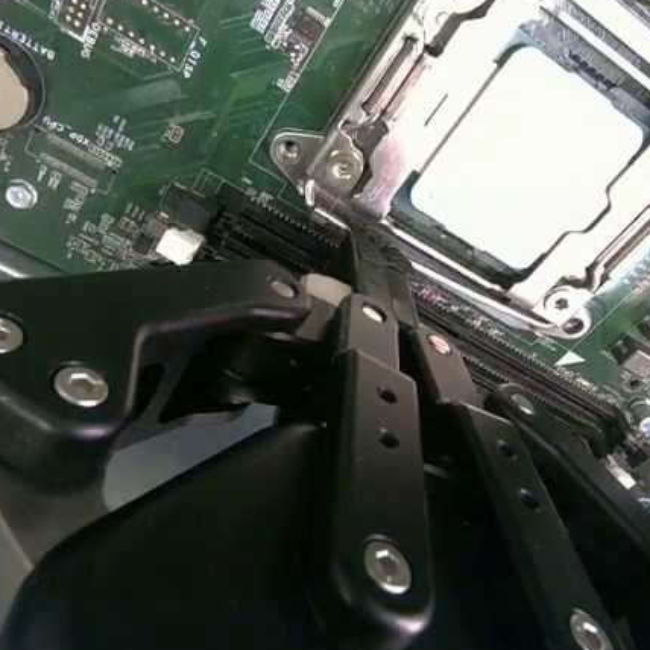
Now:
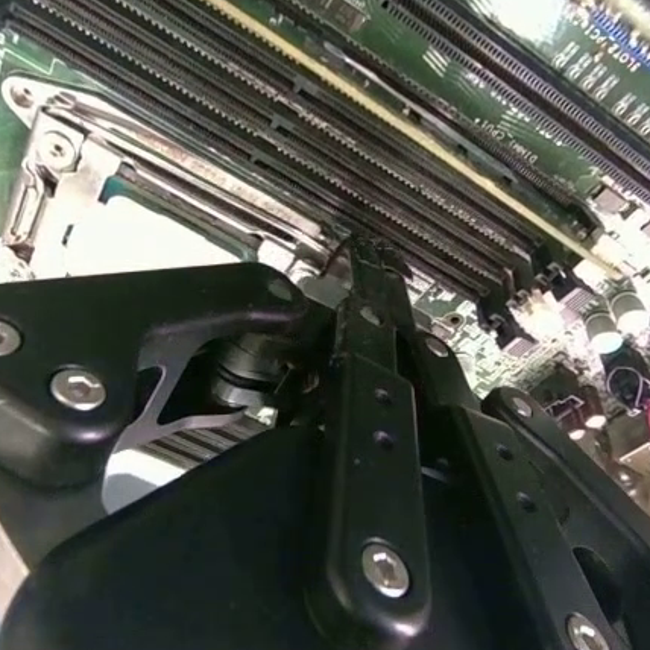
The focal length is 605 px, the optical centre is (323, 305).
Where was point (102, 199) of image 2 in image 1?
[502, 56]
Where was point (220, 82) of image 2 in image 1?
out of view
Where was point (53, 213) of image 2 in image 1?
[430, 78]
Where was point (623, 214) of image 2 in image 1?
out of view
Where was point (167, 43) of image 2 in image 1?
out of view
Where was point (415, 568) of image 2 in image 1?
on the gripper
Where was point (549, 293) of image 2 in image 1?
out of view
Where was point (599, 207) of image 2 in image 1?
out of view
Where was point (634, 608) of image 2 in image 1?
on the gripper
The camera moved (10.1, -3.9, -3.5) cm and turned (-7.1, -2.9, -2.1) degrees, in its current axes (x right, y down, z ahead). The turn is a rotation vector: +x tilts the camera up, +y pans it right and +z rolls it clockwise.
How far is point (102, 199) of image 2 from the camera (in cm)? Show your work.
In image 1: (502, 56)
Lens distortion: small
Corrected for the turn = (502, 56) rotated by (7.1, 2.9, 2.1) degrees = (559, -34)
Disparity in x = 559 - 102 = 457 px
Pixels from centre = 559 - 323 = 236 px
Depth = (focal length · move right - pixels from centre · move ahead) / disparity = (605 · 10.1 - 236 · (-3.5)) / 457 = (6110.5 - (-826)) / 457 = 6936.5 / 457 = 15.2 cm
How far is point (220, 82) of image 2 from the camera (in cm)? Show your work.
In image 1: out of view, so can't triangulate
Depth by eye ≈ 13.3 cm
